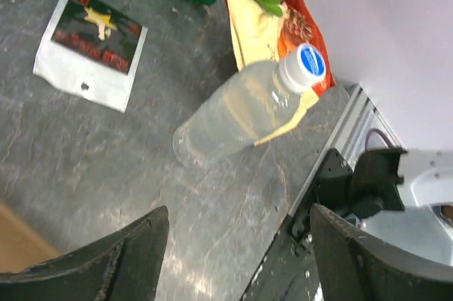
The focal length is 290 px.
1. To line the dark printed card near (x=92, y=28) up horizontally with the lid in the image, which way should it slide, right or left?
Right
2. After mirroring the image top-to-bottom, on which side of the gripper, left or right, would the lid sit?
Right
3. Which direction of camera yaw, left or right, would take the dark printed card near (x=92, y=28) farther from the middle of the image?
Right
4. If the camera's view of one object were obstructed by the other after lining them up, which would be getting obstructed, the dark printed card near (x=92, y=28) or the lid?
The dark printed card
